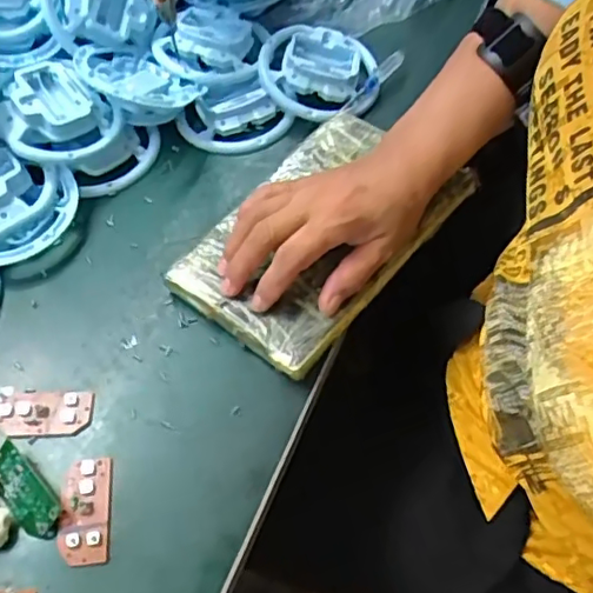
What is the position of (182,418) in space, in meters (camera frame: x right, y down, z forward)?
(-0.073, 0.078, 0.433)

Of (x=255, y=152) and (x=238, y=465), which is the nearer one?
(x=238, y=465)

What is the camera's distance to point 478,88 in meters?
0.446

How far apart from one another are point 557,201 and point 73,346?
32.6 centimetres

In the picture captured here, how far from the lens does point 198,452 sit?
42.3 centimetres

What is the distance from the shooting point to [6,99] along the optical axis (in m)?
0.517

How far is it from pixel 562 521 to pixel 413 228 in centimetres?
20.0

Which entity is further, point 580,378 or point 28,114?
point 28,114

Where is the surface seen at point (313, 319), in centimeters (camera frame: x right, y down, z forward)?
(1.1, 1.5, 43.9)

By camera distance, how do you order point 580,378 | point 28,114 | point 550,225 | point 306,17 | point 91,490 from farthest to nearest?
point 306,17 > point 28,114 > point 91,490 > point 550,225 > point 580,378

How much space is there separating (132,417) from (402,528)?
21.9 cm

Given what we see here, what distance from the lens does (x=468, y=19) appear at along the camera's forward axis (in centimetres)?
64.4

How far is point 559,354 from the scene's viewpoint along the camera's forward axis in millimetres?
258

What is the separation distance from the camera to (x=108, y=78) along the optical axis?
53.2 centimetres

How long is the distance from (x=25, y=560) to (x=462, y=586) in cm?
28.3

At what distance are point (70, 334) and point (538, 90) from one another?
0.335 m

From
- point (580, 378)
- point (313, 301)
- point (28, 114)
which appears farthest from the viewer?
point (28, 114)

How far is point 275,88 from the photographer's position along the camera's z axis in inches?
22.03

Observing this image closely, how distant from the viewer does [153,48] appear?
22.45 inches

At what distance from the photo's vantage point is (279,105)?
564 millimetres

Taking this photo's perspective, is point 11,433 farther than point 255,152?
No

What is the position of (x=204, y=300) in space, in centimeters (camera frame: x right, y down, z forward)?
(-6.2, 0.3, 45.0)

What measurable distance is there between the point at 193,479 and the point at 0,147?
29.3cm
